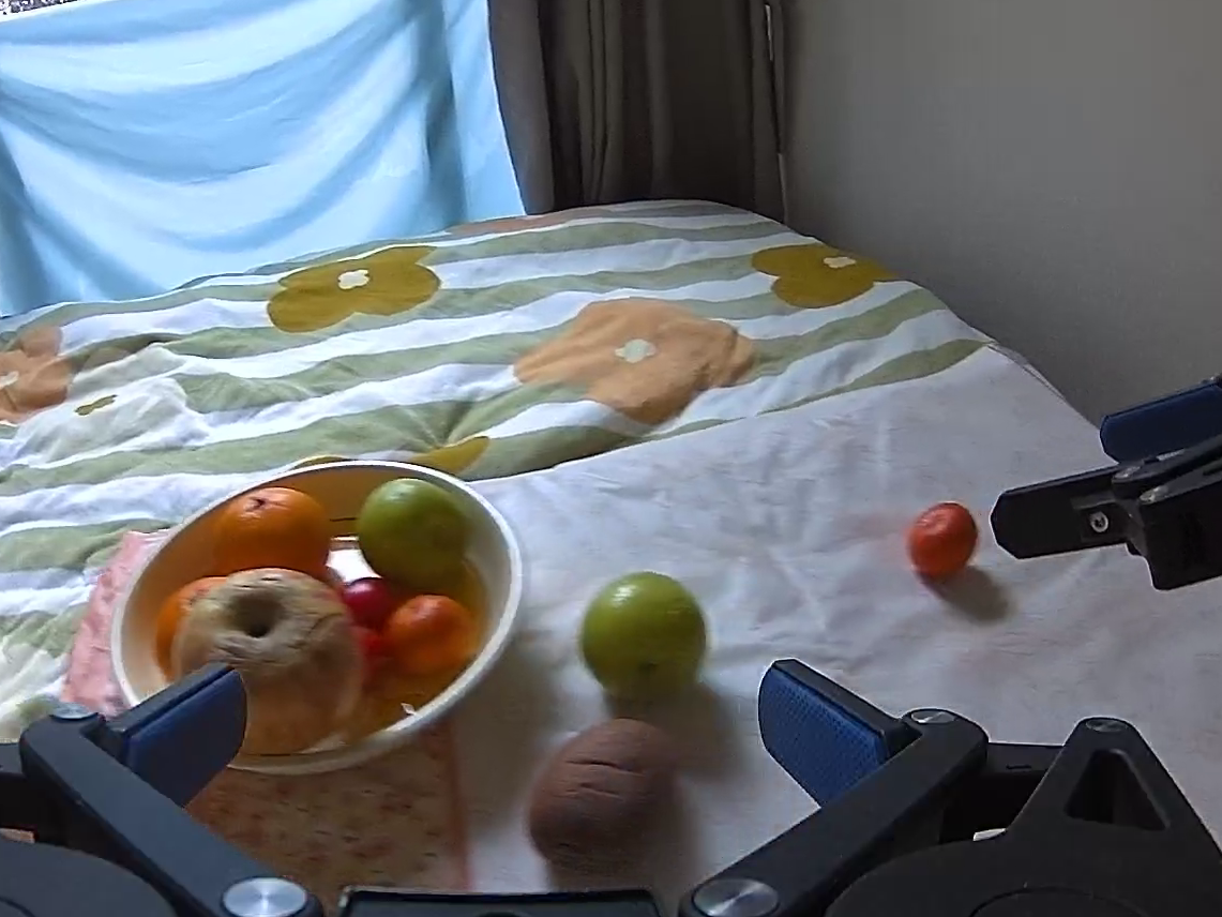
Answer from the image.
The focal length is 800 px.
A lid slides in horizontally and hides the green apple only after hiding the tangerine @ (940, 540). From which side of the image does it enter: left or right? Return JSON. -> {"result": "right"}
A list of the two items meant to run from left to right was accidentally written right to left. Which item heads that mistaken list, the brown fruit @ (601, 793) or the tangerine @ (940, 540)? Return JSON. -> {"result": "the tangerine"}
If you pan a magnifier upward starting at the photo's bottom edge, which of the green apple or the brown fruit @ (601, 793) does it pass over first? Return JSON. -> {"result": "the brown fruit"}
